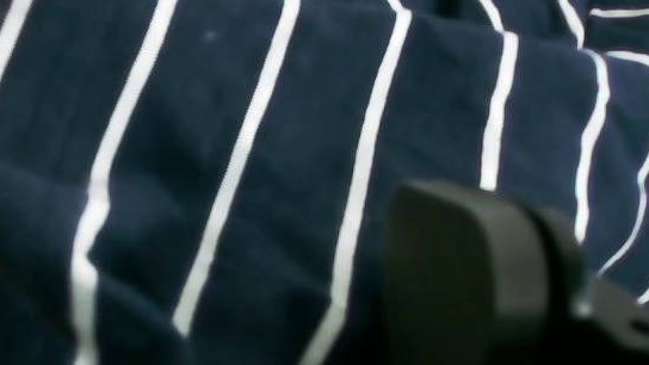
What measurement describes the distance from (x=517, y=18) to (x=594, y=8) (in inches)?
1.45

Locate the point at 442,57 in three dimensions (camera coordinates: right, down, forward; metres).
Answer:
(0.025, -0.027, 0.157)

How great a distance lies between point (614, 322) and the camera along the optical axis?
7.6 cm

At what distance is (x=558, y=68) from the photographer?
0.568 ft

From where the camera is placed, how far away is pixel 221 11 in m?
0.13

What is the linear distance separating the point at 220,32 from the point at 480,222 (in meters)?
0.07

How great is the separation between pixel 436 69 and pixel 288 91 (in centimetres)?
3.8

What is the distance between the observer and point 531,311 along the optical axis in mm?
78

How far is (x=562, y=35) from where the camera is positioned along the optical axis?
22.0 cm

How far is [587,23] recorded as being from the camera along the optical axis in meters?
0.23

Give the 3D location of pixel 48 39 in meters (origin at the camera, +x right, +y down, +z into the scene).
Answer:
(-0.050, -0.026, 0.115)

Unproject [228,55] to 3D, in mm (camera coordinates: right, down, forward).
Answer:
(-19, -25, 131)

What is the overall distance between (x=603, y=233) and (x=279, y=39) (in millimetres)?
90

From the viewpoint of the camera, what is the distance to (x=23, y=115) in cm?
10.8

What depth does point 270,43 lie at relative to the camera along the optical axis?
0.14m

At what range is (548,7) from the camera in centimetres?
22.2
